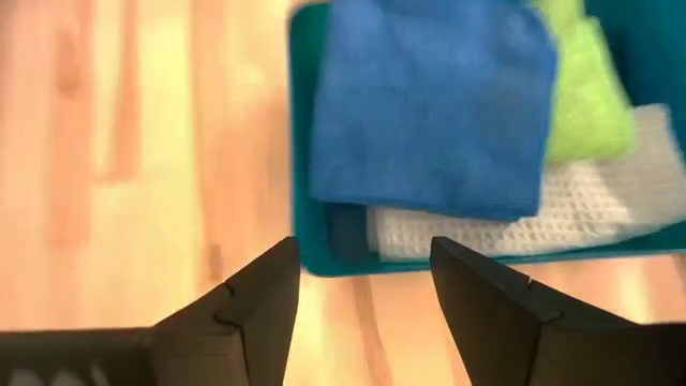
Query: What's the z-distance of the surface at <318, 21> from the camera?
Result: About 23.4 centimetres.
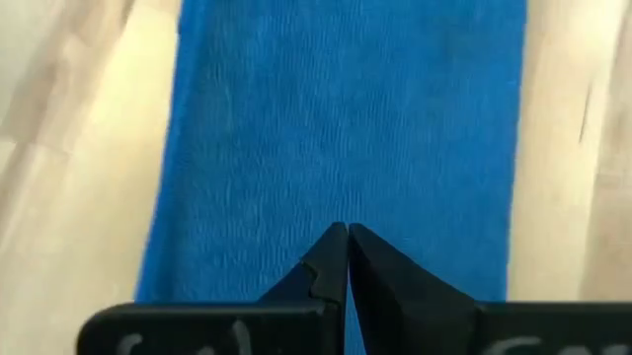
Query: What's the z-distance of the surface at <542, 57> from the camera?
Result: About 15.7 centimetres.
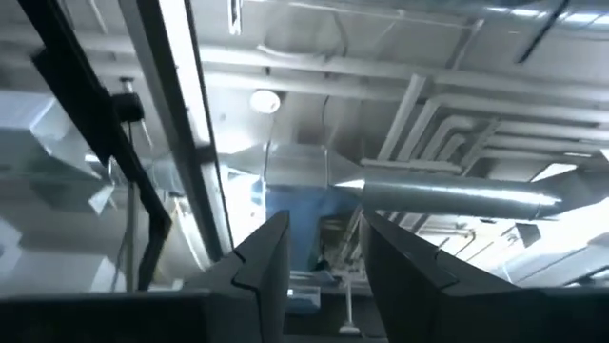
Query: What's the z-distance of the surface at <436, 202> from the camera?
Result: About 221.1 centimetres.
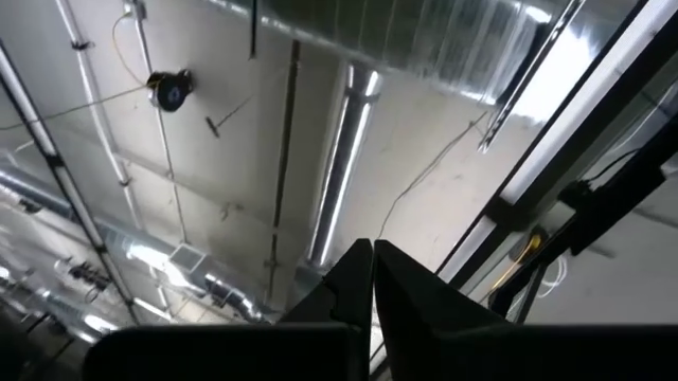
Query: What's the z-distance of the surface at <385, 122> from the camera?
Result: About 263.5 centimetres.
